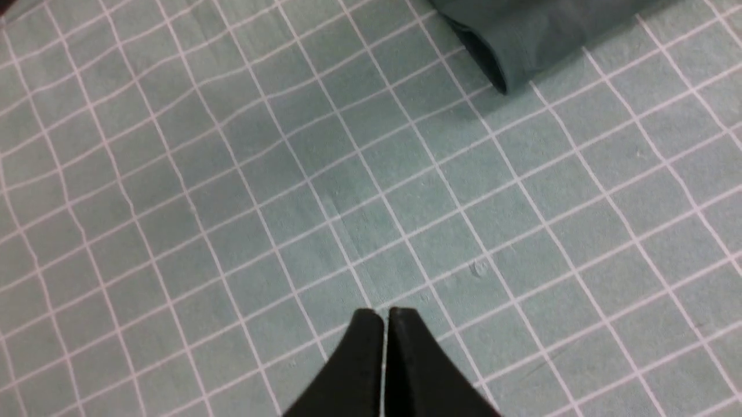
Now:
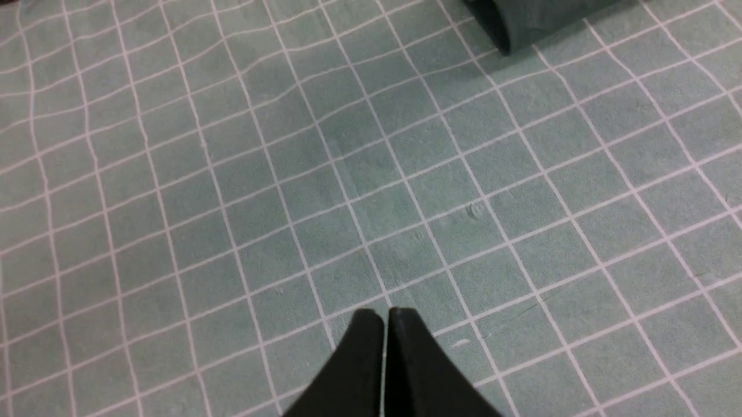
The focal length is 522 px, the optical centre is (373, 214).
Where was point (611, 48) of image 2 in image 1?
[610, 79]
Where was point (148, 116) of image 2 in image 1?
[129, 180]
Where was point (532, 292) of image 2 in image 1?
[540, 351]
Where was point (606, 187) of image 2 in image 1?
[608, 238]
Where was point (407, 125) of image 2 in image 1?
[403, 177]
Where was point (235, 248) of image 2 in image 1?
[242, 319]
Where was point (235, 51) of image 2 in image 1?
[210, 101]
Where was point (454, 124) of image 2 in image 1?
[451, 176]
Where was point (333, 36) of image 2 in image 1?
[313, 76]
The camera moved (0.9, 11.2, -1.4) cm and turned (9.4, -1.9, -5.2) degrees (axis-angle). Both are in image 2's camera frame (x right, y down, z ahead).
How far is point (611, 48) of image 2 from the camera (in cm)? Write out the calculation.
Match in image 1: (610, 79)
Lens distortion: small
Without the rotation = (610, 79) rotated by (-9.4, 1.9, 5.2) degrees = (632, 188)
Parallax in y = 188 - 48 = 140 px
Pixels from centre = 188 - 214 = -26 px
Depth = (focal length × move down - pixels from centre × move ahead) / parallax = (522 × 11.2 - (-26) × (-1.4)) / 140 = (5846.4 - 36.4) / 140 = 5810 / 140 = 41.5 cm
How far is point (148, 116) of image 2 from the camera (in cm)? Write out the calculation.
Match in image 1: (129, 180)
Lens distortion: small
Without the rotation = (129, 180) rotated by (-9.4, 1.9, 5.2) degrees = (150, 245)
Parallax in y = 245 - 116 = 129 px
Pixels from centre = 245 - 214 = 31 px
Depth = (focal length × move down - pixels from centre × move ahead) / parallax = (522 × 11.2 - 31 × (-1.4)) / 129 = (5846.4 - (-43.4)) / 129 = 5889.8 / 129 = 45.7 cm
